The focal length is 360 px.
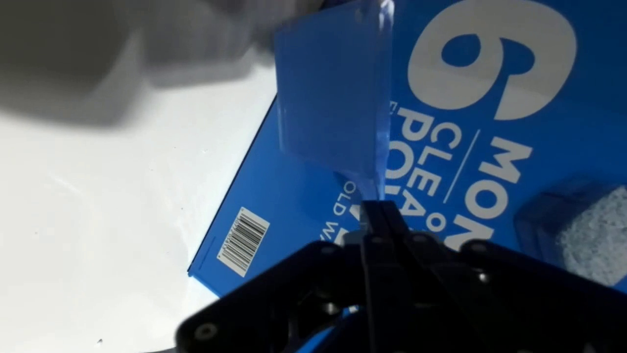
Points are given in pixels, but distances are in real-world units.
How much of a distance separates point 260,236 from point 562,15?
0.211 meters

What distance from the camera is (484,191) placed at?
0.185m

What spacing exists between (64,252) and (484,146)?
223 mm

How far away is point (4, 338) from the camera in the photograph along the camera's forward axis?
0.176 meters

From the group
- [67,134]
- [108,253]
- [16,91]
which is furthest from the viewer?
[108,253]

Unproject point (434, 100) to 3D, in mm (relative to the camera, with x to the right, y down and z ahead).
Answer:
(68, -45, 206)

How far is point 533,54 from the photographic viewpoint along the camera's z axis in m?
0.188

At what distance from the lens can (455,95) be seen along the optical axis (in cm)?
20.1

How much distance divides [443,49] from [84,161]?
0.657 feet

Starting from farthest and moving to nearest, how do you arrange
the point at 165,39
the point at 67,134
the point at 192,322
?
1. the point at 165,39
2. the point at 67,134
3. the point at 192,322

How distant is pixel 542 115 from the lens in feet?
0.592

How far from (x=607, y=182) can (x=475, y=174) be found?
55mm

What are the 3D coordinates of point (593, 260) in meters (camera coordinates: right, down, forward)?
(0.123, 0.036, 0.160)

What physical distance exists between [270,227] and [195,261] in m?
0.067

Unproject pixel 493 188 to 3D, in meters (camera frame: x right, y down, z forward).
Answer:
(0.090, 0.005, 0.183)

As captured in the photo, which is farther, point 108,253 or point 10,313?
point 108,253

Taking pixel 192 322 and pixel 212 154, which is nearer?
pixel 192 322

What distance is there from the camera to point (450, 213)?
0.190 m

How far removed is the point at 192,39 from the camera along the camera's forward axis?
0.633ft

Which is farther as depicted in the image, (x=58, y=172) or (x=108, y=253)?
(x=108, y=253)

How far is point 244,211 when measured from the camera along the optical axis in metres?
0.248

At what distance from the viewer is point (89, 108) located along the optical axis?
6.45 inches

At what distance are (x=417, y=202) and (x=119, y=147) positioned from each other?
15.9 cm
